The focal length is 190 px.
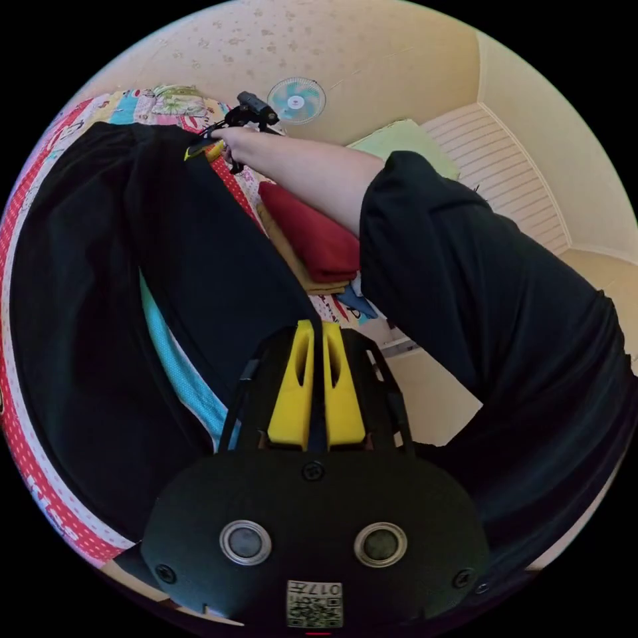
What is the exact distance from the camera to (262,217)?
1.832 feet

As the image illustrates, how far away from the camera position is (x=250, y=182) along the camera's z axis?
58.2 centimetres

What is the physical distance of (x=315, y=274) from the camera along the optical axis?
527 mm

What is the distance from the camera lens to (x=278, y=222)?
55.4 cm

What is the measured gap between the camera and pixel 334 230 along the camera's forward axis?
23.60 inches

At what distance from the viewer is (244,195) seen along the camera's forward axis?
53.6 centimetres

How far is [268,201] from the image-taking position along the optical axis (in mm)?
553
